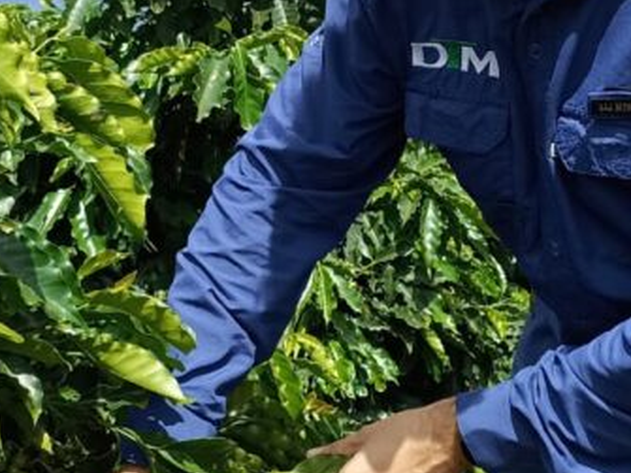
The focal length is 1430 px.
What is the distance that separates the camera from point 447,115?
2397mm

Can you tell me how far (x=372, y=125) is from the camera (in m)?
2.53

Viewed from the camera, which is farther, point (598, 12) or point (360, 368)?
point (360, 368)

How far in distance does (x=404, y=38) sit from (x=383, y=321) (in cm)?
163

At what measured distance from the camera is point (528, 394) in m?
2.20

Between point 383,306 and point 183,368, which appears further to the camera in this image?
point 383,306

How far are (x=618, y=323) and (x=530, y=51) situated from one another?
453 millimetres

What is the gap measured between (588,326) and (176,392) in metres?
0.77

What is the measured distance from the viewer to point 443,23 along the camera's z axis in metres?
2.36

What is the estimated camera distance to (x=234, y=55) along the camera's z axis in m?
3.51

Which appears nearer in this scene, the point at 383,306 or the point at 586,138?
the point at 586,138

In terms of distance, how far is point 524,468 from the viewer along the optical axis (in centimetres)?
259

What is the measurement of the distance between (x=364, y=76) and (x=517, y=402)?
634 millimetres

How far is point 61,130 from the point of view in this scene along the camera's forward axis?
219cm

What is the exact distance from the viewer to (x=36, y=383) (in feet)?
6.40

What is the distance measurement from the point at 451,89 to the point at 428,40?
91 mm

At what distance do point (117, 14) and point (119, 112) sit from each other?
1790mm

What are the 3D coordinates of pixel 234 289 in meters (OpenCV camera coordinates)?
(-0.14, 0.09, 2.43)

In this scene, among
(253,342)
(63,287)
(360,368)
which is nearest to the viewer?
(63,287)

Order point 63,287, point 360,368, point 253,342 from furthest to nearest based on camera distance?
point 360,368 → point 253,342 → point 63,287

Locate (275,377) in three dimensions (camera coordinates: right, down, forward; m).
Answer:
(-0.07, 0.26, 2.70)

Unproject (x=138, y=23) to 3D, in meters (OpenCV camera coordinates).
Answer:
(-0.50, -0.60, 4.01)

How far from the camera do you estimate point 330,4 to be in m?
2.54
